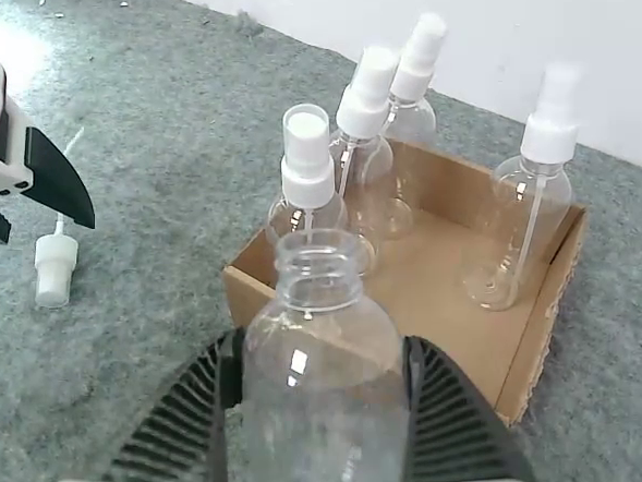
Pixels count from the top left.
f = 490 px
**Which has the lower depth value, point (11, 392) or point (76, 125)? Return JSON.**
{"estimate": "point (11, 392)"}

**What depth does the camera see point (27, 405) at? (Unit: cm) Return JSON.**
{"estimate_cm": 30.9}

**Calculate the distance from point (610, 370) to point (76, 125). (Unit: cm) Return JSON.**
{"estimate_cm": 48.7}

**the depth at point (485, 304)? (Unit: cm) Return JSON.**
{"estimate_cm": 36.4}

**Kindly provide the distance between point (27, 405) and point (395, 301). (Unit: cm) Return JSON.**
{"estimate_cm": 25.2}

